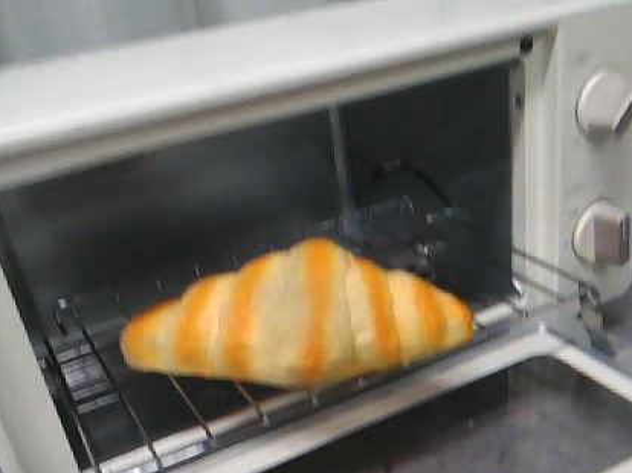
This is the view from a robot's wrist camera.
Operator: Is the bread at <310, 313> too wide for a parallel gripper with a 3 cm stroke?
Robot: Yes.
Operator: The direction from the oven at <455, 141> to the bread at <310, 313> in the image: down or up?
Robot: Down.
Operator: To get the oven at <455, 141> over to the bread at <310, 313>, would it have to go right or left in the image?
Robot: Left.
